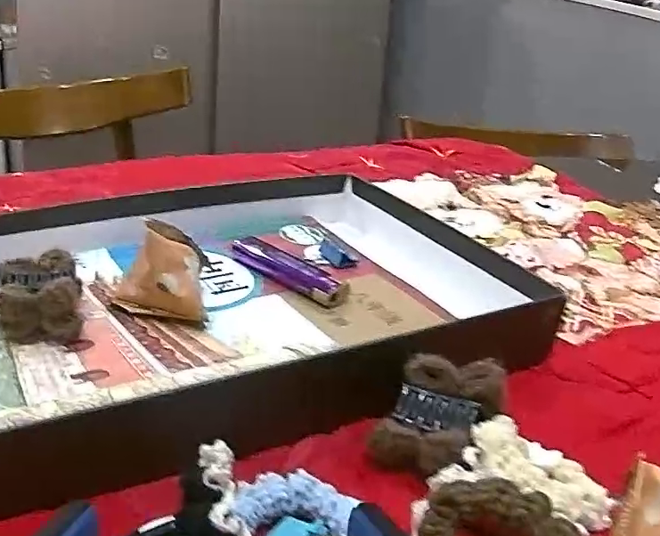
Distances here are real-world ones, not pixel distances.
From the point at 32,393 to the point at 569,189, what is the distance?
585 mm

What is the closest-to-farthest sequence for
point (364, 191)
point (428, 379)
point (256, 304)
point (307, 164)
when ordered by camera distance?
point (428, 379) → point (256, 304) → point (364, 191) → point (307, 164)

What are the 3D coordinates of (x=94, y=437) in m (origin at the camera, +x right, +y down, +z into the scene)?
(-0.083, 0.059, 0.220)

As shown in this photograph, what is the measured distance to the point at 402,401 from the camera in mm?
275

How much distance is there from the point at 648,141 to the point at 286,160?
0.822 meters

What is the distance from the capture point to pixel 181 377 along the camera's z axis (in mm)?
300

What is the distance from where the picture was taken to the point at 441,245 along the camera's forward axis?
436mm

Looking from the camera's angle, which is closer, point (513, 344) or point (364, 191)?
point (513, 344)

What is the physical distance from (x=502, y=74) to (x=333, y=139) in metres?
0.475

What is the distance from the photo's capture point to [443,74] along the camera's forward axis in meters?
1.606

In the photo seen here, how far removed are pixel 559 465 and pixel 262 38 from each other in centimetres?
140.4

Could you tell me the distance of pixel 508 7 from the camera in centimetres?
140.0

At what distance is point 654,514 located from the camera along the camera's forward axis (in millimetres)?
165

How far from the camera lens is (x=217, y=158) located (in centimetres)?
65.8

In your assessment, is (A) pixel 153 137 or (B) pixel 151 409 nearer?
(B) pixel 151 409

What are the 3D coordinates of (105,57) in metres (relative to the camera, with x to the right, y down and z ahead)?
(-0.466, -0.469, 1.338)

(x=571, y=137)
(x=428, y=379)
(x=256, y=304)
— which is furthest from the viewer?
(x=571, y=137)

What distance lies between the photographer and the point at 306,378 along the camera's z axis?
0.265 meters

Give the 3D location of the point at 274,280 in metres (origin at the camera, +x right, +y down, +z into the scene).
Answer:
(-0.033, 0.008, 0.403)

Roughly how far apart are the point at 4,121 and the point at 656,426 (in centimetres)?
107.6

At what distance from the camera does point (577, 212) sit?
24.42 inches

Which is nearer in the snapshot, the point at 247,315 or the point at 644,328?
the point at 247,315
